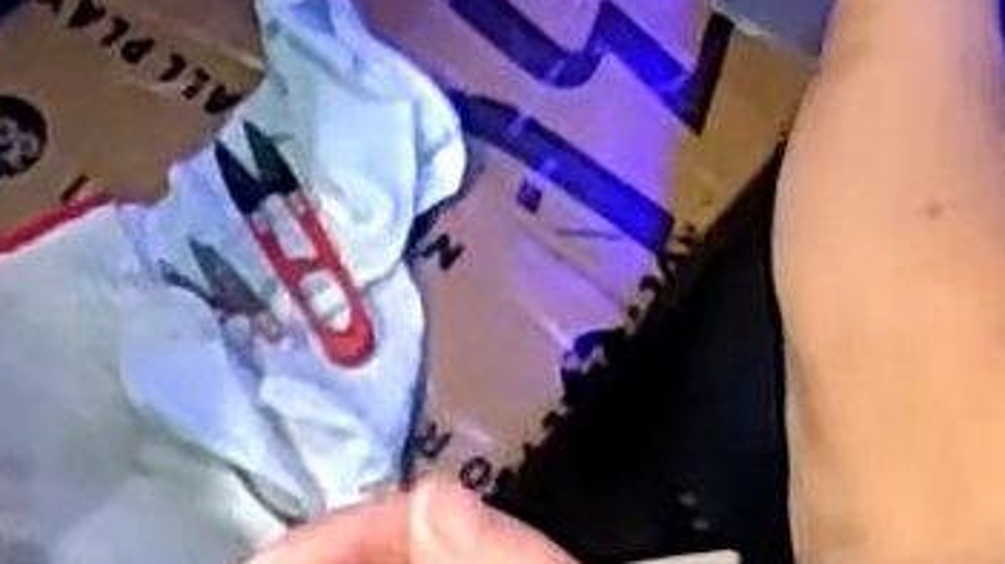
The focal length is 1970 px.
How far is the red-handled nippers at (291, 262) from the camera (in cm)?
66.6
